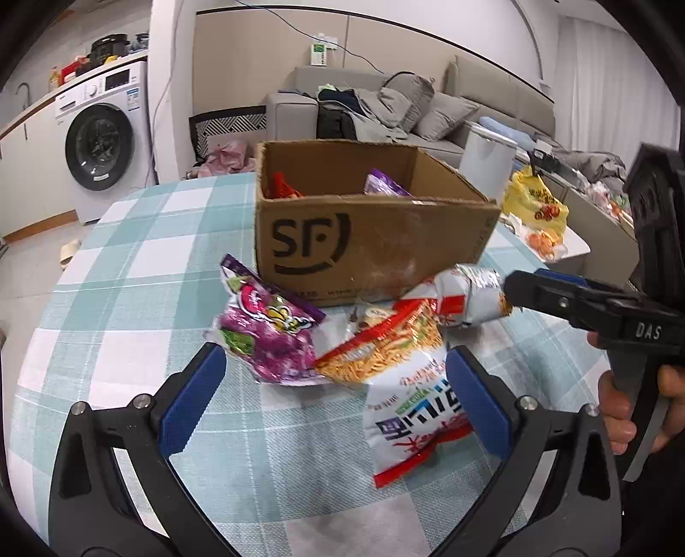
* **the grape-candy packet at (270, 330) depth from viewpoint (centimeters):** 17.7
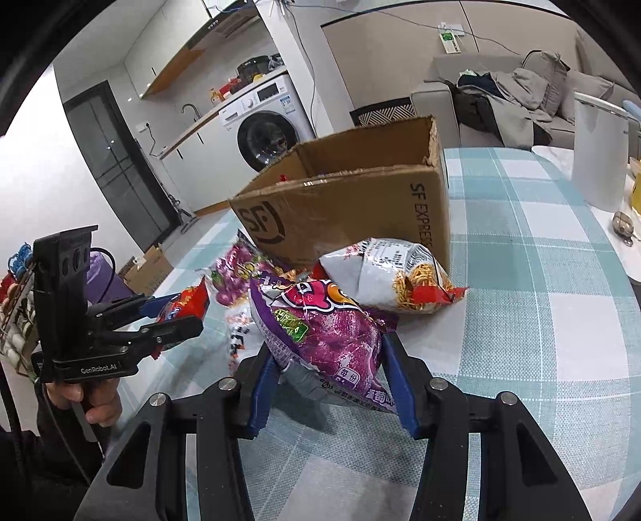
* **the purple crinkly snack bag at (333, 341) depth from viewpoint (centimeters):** 10.4
